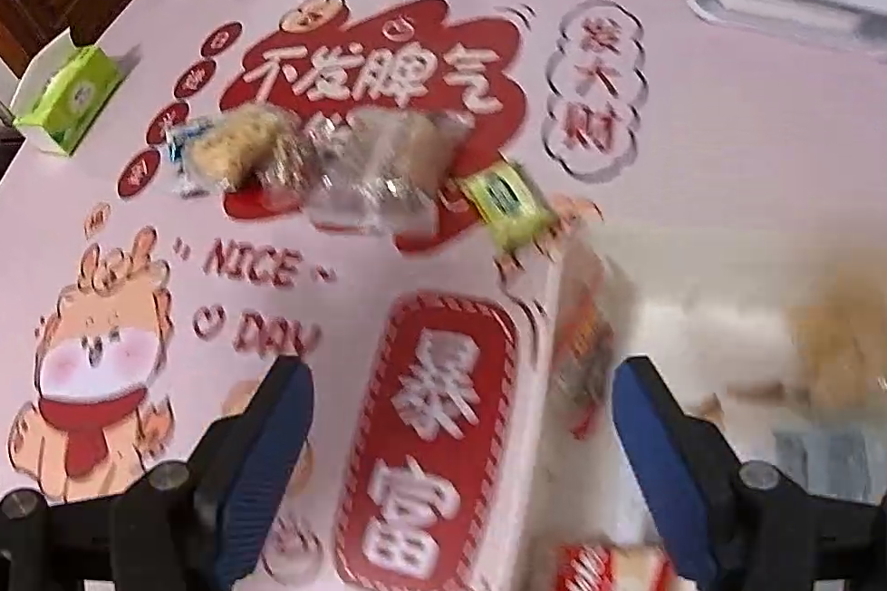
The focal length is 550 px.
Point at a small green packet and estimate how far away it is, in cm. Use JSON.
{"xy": [506, 198], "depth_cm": 38.7}
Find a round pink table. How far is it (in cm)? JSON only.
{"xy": [778, 158], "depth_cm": 38.3}
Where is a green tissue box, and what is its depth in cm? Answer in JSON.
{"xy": [72, 90], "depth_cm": 52.6}
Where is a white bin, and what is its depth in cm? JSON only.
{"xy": [534, 466], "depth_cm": 23.3}
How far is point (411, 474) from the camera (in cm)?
31.2
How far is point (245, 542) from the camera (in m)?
0.074
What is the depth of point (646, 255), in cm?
29.6
